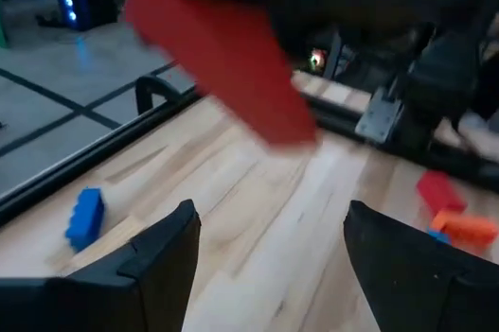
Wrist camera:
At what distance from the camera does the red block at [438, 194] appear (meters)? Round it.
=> 0.39 meters
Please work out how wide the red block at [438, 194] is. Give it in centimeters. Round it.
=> 4 centimeters
